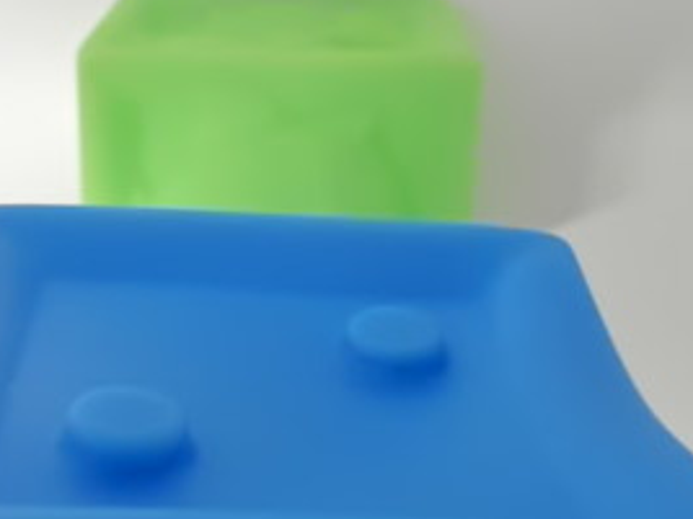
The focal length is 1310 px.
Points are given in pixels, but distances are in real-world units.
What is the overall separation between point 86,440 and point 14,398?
0.01 m

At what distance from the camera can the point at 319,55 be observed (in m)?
0.17

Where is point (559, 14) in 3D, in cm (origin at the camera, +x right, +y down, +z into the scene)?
(3.6, -4.1, 21.9)

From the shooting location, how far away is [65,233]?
10.2 centimetres

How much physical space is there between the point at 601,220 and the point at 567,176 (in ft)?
0.03

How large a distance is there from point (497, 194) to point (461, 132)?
0.196 feet

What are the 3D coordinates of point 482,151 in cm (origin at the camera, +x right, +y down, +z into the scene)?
(2.3, -1.9, 22.7)

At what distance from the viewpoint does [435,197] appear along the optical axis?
0.569 ft

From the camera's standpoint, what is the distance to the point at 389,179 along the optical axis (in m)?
0.17

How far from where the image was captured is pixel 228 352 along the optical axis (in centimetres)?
9.0

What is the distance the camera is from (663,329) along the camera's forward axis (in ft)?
0.79

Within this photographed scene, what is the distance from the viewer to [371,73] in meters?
0.17

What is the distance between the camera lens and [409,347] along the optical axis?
3.56 inches

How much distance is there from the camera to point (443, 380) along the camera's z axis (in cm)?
8.9

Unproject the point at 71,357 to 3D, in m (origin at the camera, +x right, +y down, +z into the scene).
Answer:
(-0.019, 0.007, 0.088)
